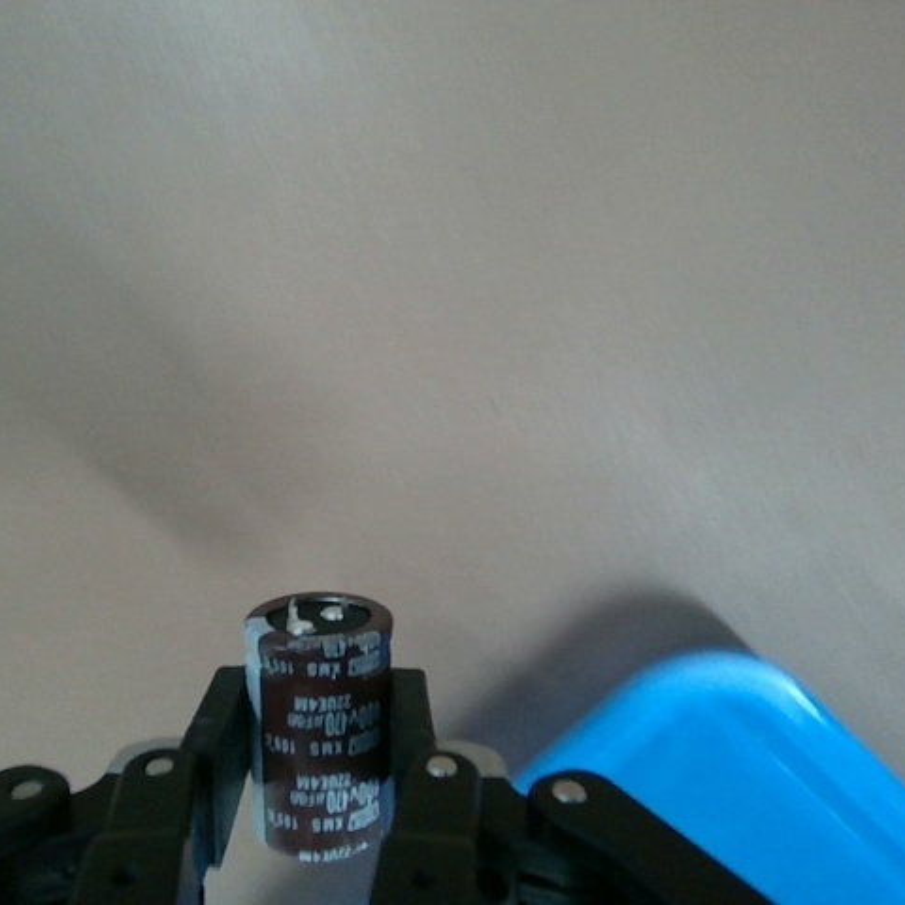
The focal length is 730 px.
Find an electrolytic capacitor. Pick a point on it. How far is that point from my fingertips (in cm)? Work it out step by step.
Where the fingertips would meet: at (318, 736), depth ~ 16.4 cm
Electrolytic capacitor: at (317, 726), depth ~ 14.3 cm
Forward = object depth - fingertip depth = 14.3 - 16.4 = -2.1 cm
Right of the fingertips ~ 0.1 cm
Down from the fingertips ~ -1.0 cm
Straight-line distance = sqrt(forward**2 + right**2 + down**2) = sqrt((-2.1)**2 + 0.1**2 + (-1.0)**2) = 2.3 cm
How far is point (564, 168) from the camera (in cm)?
21.9
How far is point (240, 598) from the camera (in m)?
0.254
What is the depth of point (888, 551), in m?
0.239
